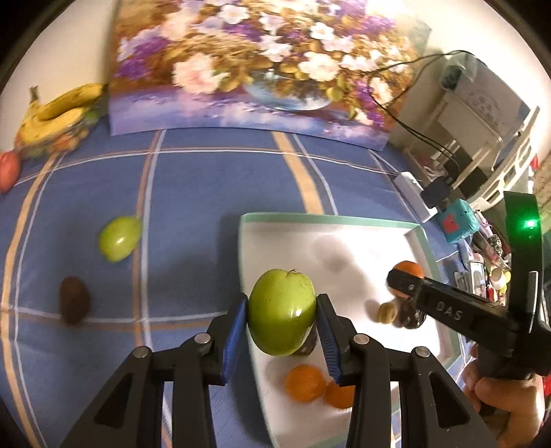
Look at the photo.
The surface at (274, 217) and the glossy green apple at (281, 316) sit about 13.1 cm from each other.
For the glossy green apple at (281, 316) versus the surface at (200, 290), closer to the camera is the glossy green apple at (281, 316).
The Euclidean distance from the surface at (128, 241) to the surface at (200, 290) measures 8.3 cm.
